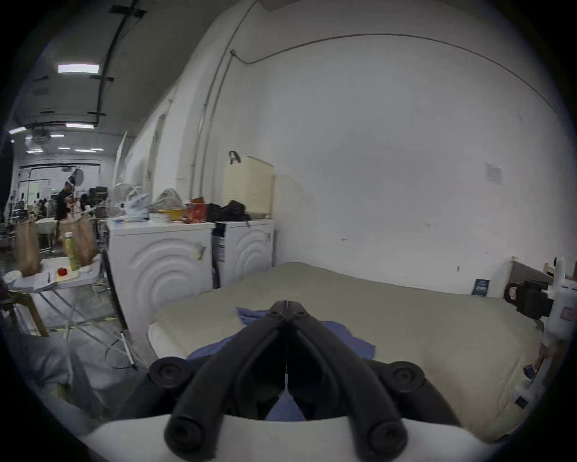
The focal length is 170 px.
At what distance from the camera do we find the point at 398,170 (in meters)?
0.993

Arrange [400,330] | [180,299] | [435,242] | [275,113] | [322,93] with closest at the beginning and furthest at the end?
1. [400,330]
2. [180,299]
3. [435,242]
4. [322,93]
5. [275,113]

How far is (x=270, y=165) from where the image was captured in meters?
1.444

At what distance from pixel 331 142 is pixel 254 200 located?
0.780 m

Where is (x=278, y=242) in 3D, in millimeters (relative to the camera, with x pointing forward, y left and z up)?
(1559, 99, -99)

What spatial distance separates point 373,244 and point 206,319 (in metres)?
1.129

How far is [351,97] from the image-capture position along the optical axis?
107.1 centimetres

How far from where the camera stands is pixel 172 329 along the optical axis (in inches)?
18.57

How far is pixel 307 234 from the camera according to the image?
4.611 feet

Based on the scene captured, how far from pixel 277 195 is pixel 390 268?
1.112m

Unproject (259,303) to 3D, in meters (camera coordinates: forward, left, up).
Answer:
(0.768, 0.140, -0.346)

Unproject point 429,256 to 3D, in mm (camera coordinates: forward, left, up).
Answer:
(925, -989, -171)

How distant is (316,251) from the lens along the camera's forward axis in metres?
1.374

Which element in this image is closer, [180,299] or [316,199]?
[180,299]

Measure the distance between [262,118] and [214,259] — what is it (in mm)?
1479

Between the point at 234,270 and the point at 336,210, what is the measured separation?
85.7 cm

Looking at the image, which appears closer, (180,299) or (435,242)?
(180,299)

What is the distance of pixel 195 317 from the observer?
575mm

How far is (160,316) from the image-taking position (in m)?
0.517

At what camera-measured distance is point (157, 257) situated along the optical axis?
0.628 metres

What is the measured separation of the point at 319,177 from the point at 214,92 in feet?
5.406

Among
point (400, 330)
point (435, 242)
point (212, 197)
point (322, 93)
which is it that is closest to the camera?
point (400, 330)

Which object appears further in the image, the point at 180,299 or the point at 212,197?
the point at 212,197
